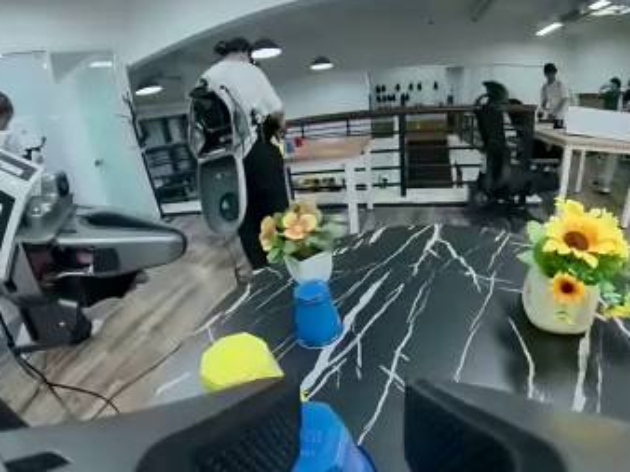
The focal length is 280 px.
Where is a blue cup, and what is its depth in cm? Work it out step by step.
Location: (317, 321)
Edges: (318, 280), (318, 346)
Span in pixels = 346 - 280 = 66 px
Physical span: about 9.4 cm
Depth = focal length * physical span / span in pixels = 280 * 9.4 / 66 = 39.9 cm
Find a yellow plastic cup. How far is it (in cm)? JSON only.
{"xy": [235, 360], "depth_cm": 17.4}
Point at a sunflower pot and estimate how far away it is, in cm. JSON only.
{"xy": [545, 308], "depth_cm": 33.9}
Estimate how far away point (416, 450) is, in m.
0.098
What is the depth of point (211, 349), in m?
0.182
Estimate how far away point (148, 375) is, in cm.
121.7
